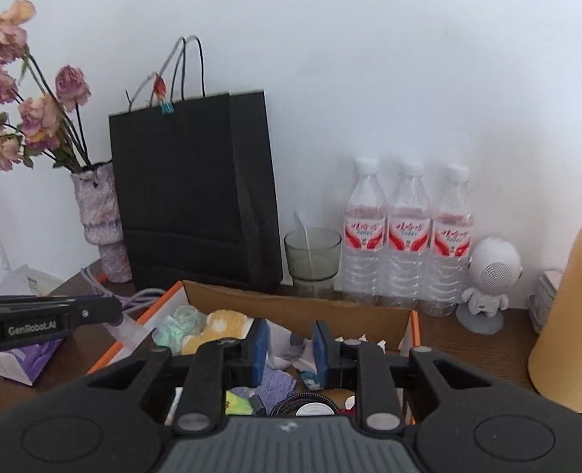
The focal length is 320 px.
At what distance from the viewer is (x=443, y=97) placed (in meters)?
0.374

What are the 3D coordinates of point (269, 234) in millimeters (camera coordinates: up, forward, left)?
(3, 500, 34)

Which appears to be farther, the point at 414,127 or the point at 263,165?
the point at 263,165

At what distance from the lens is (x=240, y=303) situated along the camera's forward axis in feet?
1.424

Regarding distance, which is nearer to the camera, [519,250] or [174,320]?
[174,320]

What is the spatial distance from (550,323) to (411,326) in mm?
189

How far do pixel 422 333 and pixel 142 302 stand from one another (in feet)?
1.472

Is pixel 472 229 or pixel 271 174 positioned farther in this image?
pixel 271 174

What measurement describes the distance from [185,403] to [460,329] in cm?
46.0

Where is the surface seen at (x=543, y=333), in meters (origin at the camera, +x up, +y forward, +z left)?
(-0.119, 0.305, -0.324)

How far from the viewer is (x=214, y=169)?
401mm

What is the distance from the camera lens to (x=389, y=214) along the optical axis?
0.422m

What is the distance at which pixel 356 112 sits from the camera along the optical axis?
1.388 ft

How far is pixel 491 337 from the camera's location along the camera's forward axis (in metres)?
0.389

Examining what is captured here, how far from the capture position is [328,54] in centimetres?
40.1

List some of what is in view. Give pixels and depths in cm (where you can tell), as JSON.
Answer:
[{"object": "purple cloth", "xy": [276, 385], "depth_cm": 33.8}, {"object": "yellow jug", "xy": [580, 307]}, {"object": "glass", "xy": [313, 254]}]

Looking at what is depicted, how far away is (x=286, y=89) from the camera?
1.445ft

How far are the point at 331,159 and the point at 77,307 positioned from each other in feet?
1.289
